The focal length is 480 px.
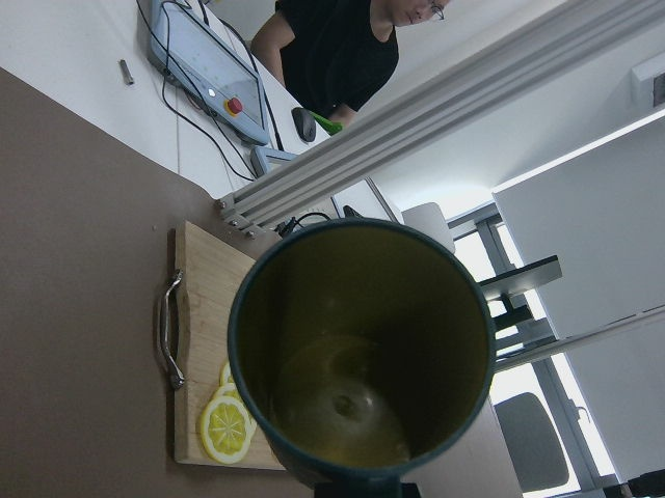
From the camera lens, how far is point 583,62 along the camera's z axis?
0.46 metres

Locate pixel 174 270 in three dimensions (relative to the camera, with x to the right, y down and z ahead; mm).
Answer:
(-161, 19, 488)

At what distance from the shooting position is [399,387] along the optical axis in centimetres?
21.1

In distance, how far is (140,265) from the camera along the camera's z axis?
1.480 ft

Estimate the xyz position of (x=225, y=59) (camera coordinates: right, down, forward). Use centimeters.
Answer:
(-22.0, -39.6, 99.4)

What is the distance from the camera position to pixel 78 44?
0.66 metres

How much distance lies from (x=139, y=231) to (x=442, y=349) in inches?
14.52

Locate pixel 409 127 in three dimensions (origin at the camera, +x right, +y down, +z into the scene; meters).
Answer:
(0.080, -0.131, 0.507)

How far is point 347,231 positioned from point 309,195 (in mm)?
414

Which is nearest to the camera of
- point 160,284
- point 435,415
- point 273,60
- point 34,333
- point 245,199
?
point 435,415

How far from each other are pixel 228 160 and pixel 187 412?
568mm

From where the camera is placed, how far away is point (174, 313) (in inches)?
18.13

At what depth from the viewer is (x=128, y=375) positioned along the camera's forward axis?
0.39 m

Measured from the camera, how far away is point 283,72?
166.2 centimetres

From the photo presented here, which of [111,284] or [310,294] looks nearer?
[310,294]

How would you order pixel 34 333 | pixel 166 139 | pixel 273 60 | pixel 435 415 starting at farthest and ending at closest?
1. pixel 273 60
2. pixel 166 139
3. pixel 34 333
4. pixel 435 415

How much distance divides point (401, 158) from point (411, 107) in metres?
0.07

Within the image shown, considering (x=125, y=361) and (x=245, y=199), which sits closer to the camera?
(x=125, y=361)

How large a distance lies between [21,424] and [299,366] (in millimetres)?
210

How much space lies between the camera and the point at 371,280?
0.621ft

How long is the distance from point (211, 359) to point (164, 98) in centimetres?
51.5

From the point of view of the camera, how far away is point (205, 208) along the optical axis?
573 millimetres

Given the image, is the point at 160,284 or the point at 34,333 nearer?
the point at 34,333
